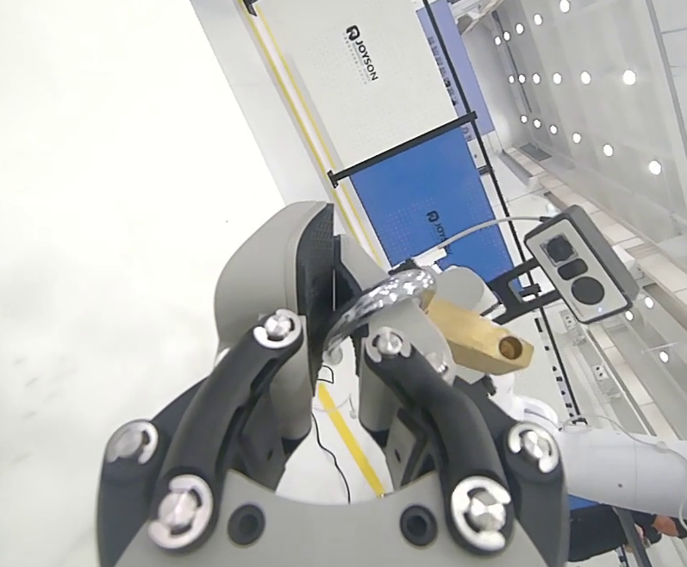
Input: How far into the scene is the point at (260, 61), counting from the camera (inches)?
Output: Approx. 105.5 inches.
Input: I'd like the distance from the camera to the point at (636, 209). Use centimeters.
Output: Approx. 978.2 centimeters.
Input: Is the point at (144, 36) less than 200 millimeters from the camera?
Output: No.
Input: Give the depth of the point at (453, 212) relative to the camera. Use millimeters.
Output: Approx. 3218 millimeters.
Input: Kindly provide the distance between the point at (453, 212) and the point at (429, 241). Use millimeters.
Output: Approx. 313 millimeters.
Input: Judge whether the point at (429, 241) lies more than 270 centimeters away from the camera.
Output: Yes.
